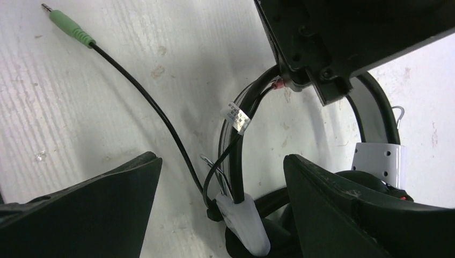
[request] Which side of centre, left or right, is the only one the green plug located at (67, 24) is present in?
[reply] left
[request] If the two objects switched spots, which would shift right in the camera's view, the white slider located at (244, 223) or the green plug located at (67, 24)?
[reply] the green plug
